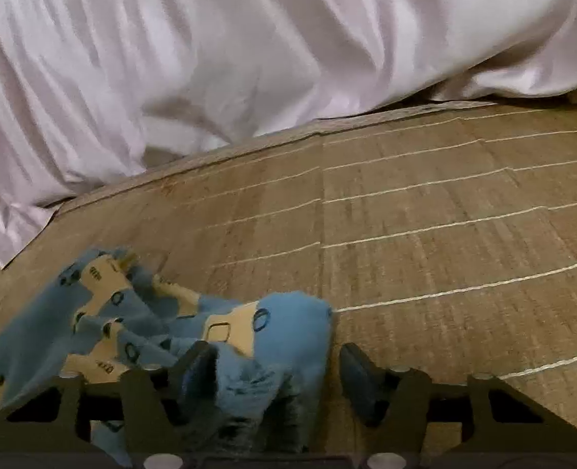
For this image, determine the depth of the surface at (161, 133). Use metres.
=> Maybe 0.493 m.
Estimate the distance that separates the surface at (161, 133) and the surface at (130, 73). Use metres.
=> Somewhere around 0.096 m.
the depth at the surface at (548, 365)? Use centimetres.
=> 13.3 cm or so.
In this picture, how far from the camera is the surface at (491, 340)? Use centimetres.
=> Roughly 15.6 cm.
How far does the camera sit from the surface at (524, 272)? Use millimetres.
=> Around 183 mm.
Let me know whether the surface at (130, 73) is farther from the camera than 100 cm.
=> Nope.
